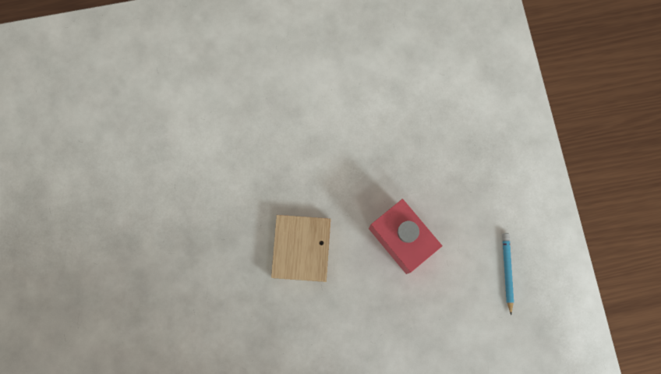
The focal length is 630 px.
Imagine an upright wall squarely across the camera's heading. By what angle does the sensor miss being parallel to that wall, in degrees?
80
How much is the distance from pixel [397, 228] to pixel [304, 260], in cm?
13.2
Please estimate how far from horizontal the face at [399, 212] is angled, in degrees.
0
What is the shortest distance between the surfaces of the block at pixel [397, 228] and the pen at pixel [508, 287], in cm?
9.1
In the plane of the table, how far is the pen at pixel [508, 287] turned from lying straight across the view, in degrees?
89
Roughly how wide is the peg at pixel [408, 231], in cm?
2.7
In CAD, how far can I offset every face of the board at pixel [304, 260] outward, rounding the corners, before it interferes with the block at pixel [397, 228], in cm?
5.3
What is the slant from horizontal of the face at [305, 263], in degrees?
0
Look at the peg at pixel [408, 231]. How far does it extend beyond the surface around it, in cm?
1.2
